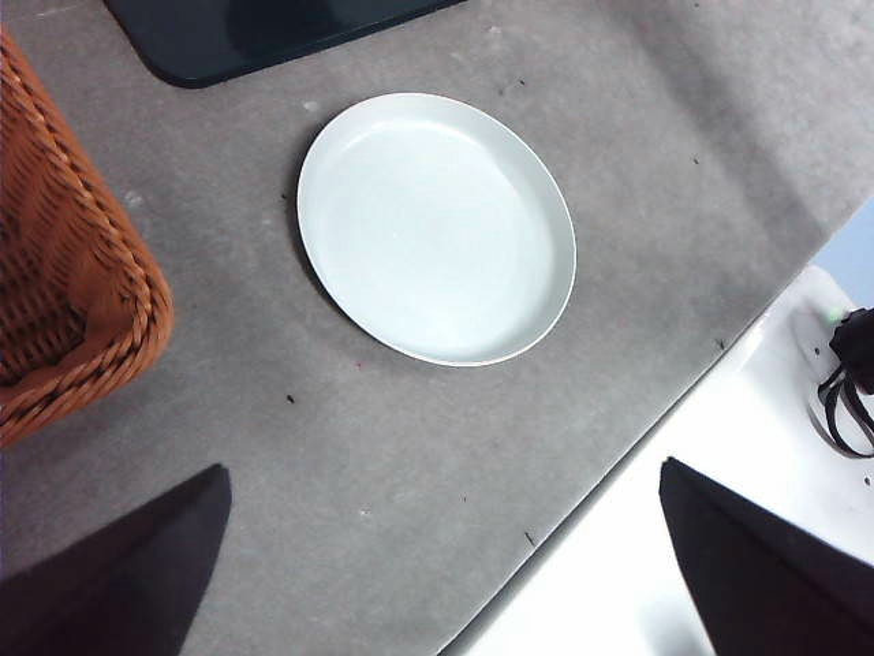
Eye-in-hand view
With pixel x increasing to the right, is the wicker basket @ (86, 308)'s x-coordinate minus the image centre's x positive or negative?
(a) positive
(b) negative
(b)

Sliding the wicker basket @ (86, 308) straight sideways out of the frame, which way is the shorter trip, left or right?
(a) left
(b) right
(a)

